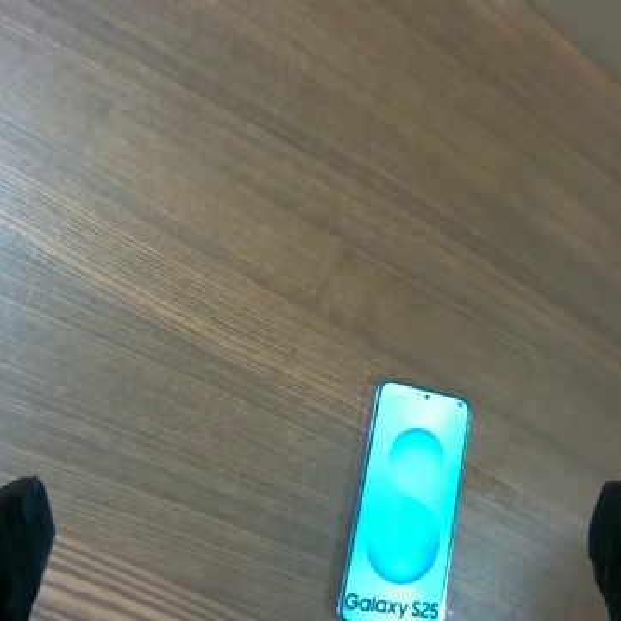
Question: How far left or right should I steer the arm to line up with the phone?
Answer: It's 4.6 centimetres to the right.

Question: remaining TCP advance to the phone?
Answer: 18.3 centimetres along the approach axis.

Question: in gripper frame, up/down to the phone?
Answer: Around 19.8 centimetres down, I think.

